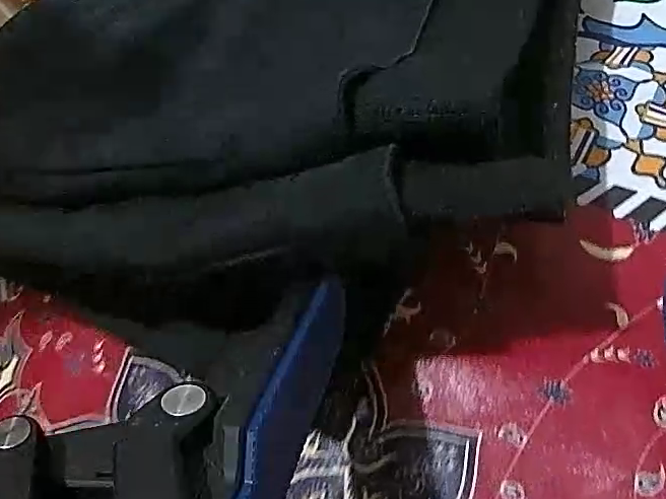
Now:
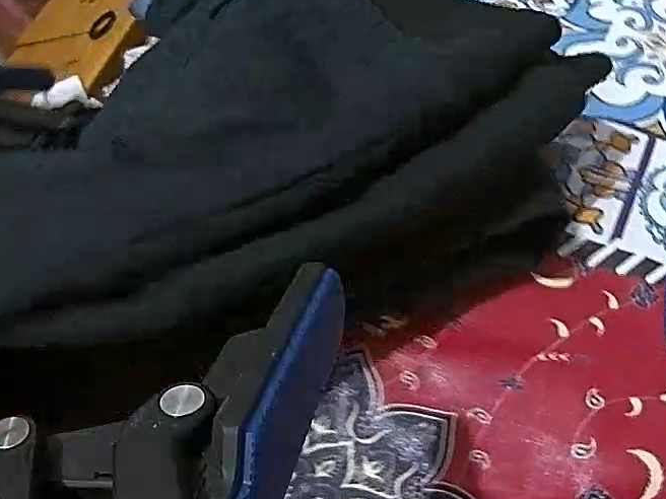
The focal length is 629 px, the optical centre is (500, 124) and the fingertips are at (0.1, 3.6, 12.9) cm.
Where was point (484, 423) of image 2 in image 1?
[519, 445]
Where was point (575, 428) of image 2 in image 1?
[638, 452]
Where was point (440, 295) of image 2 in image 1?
[464, 274]
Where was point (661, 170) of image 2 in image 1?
out of view
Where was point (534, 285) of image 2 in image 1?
[584, 257]
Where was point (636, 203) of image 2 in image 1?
out of view
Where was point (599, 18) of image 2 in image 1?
out of view
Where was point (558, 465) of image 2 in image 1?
out of view
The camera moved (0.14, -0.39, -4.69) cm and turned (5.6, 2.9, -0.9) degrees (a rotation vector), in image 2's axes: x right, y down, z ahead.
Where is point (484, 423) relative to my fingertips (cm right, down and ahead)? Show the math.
Same point in image 1: (519, 445)
Lens distortion: noticeable, but triangulation still works here
With the camera's turn undone = (519, 445) rotated by (-5.6, -2.9, 0.9) degrees = (481, 527)
Shift in y = 527 − 423 = 104 px
Pixels from centre = 527 − 124 = 403 px
Depth = (focal length × move down − pixels from centre × move ahead) / shift = (629 × (-0.39) − 403 × (-4.69)) / 104 = (-245.31 − (-1890.07)) / 104 = 1644.76 / 104 = 15.8 cm
Right of the camera ≈ -0.4 cm
Down from the camera ≈ 8.2 cm
From the fingertips = (right, down, depth) − fingertips = (-0.4, 8.2, 15.8) − (0.1, 3.6, 12.9) = (-0.5, 4.6, 2.9) cm
Is that point where the fingertips would close? no
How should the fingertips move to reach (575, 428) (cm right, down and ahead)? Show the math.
Same point in image 1: (638, 452)
Lens distortion: noticeable, but triangulation still works here
With the camera's turn undone = (638, 452) rotated by (-5.6, -2.9, 0.9) degrees = (606, 533)
Shift in y = 533 − 428 = 105 px
Pixels from centre = 533 − 124 = 409 px
Depth = (focal length × move down − pixels from centre × move ahead) / shift = (629 × (-0.39) − 409 × (-4.69)) / 105 = (-245.31 − (-1918.21)) / 105 = 1672.9 / 105 = 15.9 cm
Right of the camera ≈ 2.1 cm
Down from the camera ≈ 8.4 cm
From the fingertips = (right, down, depth) − fingertips = (2.1, 8.4, 15.9) − (0.1, 3.6, 12.9) = (2.0, 4.8, 3.0) cm
Is that point where the fingertips would close? no
